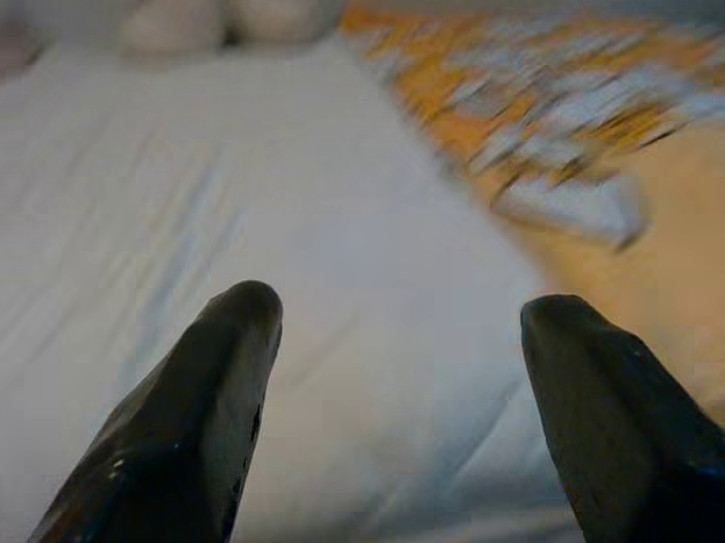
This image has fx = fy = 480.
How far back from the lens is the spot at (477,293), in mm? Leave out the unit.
362

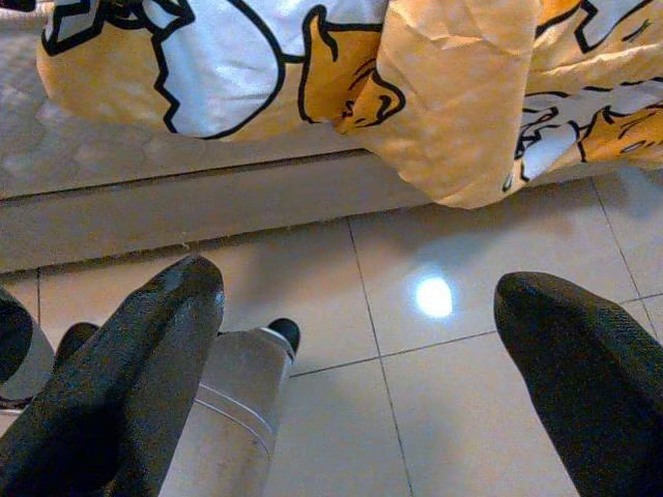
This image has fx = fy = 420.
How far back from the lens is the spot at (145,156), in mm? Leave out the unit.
427

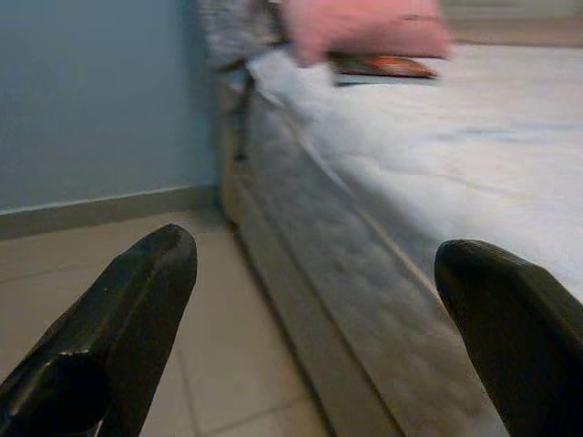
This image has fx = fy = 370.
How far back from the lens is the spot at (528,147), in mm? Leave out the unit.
504

